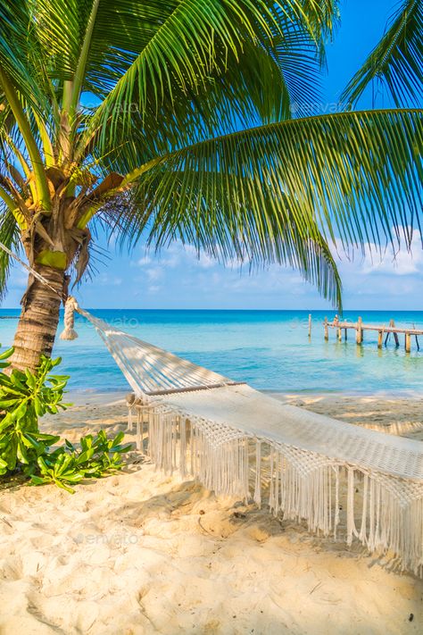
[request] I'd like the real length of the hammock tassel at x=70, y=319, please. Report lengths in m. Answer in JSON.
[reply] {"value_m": 0.27}
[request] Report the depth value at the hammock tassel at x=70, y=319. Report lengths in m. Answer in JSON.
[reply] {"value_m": 3.42}
